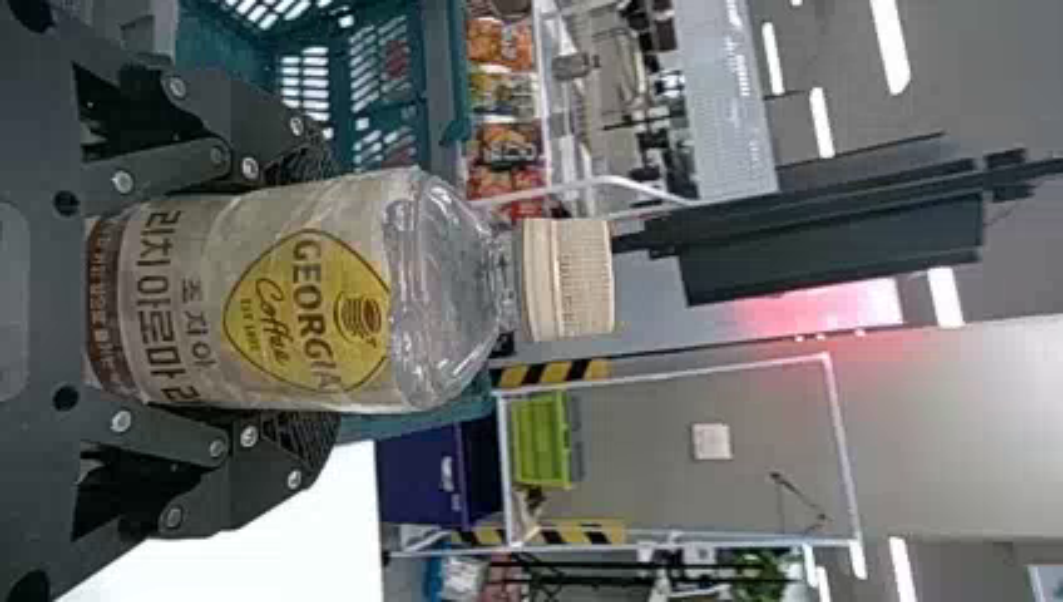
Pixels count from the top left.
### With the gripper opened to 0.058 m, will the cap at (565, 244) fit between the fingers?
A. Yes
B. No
A

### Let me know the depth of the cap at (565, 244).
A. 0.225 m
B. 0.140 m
B

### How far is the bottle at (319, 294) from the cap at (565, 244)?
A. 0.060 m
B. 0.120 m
A

